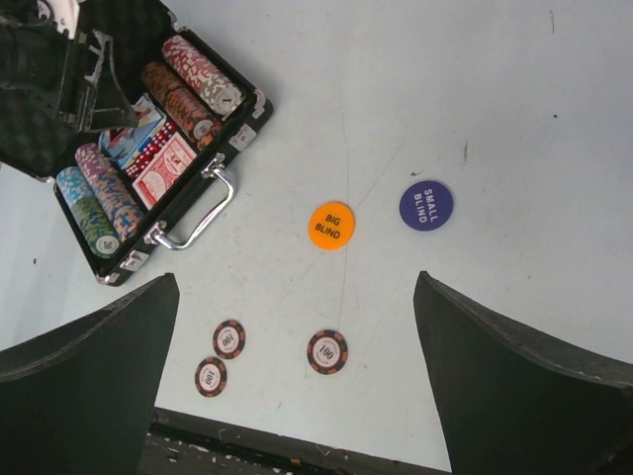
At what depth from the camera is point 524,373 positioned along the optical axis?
0.263ft

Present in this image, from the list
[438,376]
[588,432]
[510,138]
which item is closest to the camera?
[588,432]

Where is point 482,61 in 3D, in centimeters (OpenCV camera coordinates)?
(15.6, -16.6, 40.8)

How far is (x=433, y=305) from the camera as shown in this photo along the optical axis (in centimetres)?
12.9

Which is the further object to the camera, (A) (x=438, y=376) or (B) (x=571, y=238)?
(B) (x=571, y=238)

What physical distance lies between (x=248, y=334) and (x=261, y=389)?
55 mm

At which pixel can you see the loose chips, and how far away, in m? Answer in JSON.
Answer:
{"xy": [228, 338], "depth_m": 0.443}

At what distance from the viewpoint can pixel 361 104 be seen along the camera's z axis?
45.1 cm

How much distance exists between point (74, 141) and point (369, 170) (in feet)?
1.404

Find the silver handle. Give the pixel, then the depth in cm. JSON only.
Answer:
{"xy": [215, 213], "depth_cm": 49.0}

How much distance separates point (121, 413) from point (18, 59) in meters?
0.409

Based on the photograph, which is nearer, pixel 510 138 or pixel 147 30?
pixel 510 138

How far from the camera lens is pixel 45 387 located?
68 millimetres

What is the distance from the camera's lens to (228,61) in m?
0.553

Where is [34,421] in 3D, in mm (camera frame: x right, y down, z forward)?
(-45, 29, 65)

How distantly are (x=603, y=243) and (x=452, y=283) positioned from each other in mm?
114

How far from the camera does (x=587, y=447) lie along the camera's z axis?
0.065 m

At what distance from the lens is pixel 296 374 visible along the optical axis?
1.327 feet

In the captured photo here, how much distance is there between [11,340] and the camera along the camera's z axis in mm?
600
